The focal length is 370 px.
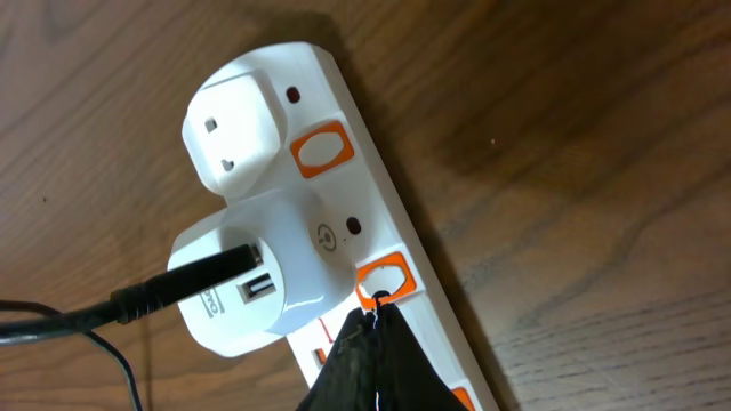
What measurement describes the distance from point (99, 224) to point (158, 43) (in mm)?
131

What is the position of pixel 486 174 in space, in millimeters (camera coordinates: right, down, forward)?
(47, -11, 142)

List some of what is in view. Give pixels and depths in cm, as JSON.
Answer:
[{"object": "white adapter", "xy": [265, 277], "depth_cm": 12.2}, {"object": "empty white plug cover", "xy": [234, 126], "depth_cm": 15.1}, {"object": "strip", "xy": [331, 195], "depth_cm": 14.3}, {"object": "orange-rimmed switch", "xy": [384, 277], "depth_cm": 14.0}]

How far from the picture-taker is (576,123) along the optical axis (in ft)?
0.416

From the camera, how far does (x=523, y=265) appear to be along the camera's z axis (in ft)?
0.461

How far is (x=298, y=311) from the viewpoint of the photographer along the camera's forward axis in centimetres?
11.8

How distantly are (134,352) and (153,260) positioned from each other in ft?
0.251

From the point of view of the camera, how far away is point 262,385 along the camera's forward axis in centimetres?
20.8

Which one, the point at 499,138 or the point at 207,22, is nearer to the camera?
the point at 499,138

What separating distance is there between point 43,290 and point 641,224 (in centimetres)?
39.6

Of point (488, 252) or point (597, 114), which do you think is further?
point (488, 252)

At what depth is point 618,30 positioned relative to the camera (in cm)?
11.8

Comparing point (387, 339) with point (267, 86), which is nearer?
point (387, 339)

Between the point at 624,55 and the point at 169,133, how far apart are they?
0.215m

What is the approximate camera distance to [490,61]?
0.443 ft

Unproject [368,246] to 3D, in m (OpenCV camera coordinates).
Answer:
(0.002, 0.016, 0.141)

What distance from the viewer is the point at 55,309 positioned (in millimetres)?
292

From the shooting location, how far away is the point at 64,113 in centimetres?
24.9
